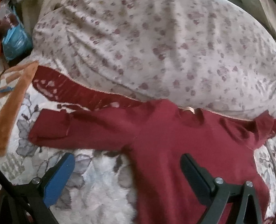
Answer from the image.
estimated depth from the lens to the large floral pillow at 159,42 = 39 cm
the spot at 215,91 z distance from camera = 40 cm
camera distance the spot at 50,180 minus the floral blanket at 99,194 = -11 cm
